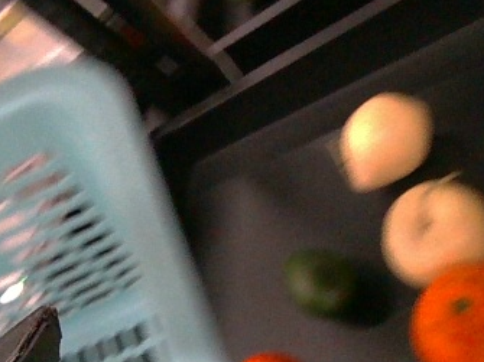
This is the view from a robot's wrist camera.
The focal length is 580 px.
* **fingertips → the larger orange at (471, 318):** 29.5 cm
